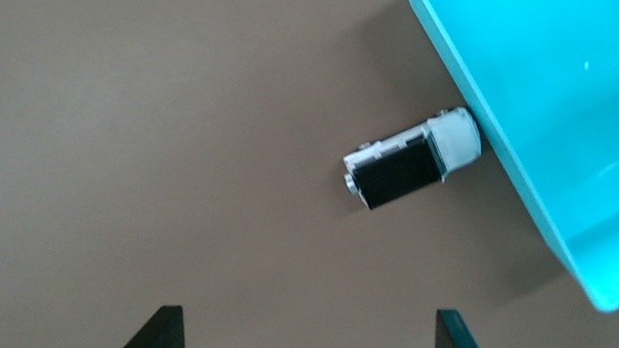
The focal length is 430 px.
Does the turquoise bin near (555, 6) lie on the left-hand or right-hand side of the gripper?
Pretty sure it's right.
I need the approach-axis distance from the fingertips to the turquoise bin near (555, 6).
Looks like 25 centimeters.
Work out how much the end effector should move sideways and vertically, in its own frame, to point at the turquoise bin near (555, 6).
It's 21 centimeters right and 17 centimeters up.
